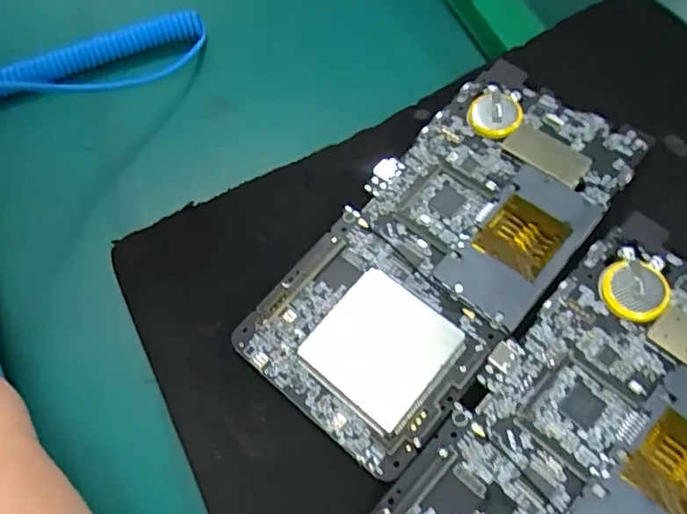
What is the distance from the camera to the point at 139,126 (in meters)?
0.252

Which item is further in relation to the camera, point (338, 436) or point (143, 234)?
point (143, 234)

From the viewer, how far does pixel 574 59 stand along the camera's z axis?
0.246 m

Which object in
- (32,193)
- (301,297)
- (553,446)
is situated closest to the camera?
(553,446)

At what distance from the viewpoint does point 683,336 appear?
0.559 feet

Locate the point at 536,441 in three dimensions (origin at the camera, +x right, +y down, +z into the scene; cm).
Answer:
(5.7, 5.5, 16.7)

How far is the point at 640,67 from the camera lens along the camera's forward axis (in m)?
0.255

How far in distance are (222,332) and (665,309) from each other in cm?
14.4

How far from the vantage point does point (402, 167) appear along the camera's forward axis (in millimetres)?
213

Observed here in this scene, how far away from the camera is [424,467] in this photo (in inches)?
6.64

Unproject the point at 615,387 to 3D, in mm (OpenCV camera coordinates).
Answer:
(82, 40, 170)

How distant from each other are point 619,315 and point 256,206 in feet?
0.447

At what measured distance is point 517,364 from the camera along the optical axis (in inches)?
6.94

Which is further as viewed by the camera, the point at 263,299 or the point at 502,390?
the point at 263,299

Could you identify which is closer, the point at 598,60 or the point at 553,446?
the point at 553,446

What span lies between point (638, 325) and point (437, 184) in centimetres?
8.2

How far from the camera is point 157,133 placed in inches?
10.15

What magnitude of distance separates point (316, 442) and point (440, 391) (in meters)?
0.042

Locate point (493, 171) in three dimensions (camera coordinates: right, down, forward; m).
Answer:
(0.055, -0.032, 0.207)

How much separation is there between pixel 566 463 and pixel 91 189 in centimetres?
21.6

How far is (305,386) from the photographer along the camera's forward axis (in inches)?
7.26

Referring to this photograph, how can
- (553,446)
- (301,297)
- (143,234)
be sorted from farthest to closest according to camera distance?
(143,234), (301,297), (553,446)

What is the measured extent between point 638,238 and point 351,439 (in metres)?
0.115
